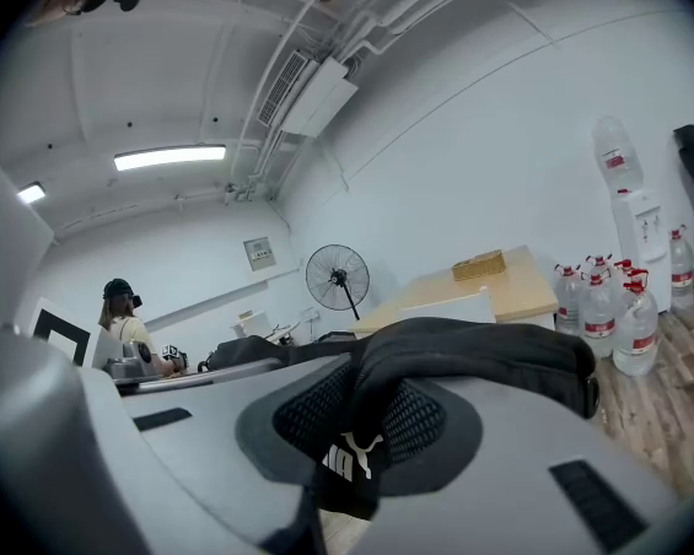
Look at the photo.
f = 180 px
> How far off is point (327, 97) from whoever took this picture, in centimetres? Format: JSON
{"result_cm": 178.3}
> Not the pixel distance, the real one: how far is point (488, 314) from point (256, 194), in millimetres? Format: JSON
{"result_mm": 4820}
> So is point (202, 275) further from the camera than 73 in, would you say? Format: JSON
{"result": true}
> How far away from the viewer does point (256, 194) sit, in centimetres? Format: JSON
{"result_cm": 398.0}
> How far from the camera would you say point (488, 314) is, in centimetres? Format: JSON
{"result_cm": 57.7}
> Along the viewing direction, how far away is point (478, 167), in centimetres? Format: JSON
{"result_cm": 138.1}
